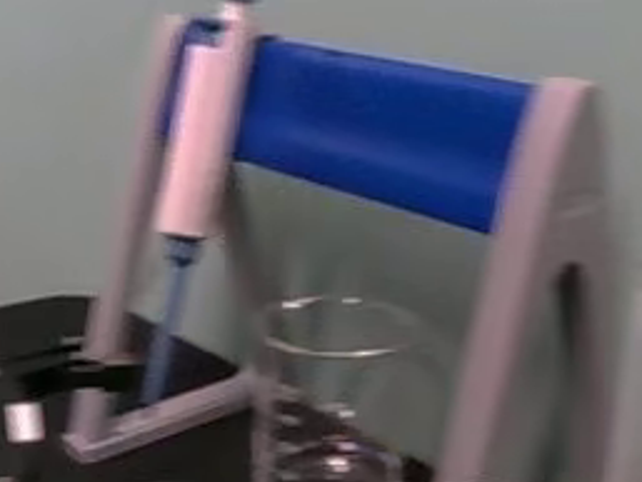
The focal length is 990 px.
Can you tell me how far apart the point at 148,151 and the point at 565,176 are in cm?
27.4

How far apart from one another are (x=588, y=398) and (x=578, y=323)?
0.05m

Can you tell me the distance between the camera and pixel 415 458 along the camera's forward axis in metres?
0.65

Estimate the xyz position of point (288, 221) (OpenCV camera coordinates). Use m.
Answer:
(-0.021, -0.013, 0.714)

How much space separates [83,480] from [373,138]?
0.29 m

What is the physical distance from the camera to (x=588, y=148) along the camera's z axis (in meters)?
0.42

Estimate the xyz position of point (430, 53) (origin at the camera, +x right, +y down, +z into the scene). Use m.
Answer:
(0.065, -0.108, 0.579)

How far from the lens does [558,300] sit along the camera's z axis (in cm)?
46.6

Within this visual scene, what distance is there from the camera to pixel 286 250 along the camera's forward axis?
0.72 meters

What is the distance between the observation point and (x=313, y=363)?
519mm

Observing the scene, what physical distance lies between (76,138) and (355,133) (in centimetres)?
47.7

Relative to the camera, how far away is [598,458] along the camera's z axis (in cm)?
50.7

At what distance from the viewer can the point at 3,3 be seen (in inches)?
37.68

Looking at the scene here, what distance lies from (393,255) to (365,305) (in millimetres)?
58

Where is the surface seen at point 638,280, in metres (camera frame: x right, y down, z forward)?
(0.166, 0.021, 0.500)

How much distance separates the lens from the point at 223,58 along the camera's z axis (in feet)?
1.75

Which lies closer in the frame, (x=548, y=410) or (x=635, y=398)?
(x=635, y=398)

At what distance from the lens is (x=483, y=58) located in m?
0.55

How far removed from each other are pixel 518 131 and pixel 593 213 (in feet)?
0.17
